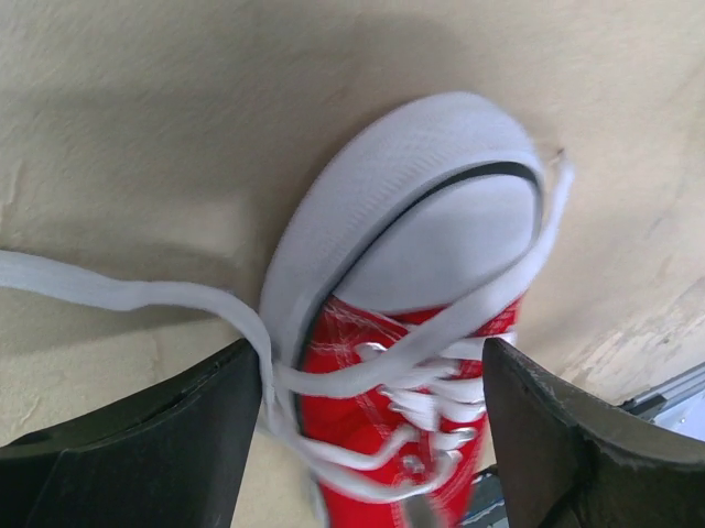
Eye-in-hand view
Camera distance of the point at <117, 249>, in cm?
~13.0 cm
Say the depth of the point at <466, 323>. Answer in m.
~0.142 m
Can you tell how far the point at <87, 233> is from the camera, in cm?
~12.5 cm
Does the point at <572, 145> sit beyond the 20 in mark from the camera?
no
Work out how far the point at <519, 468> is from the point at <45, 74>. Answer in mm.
~132 mm
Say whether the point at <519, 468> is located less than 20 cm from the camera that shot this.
yes
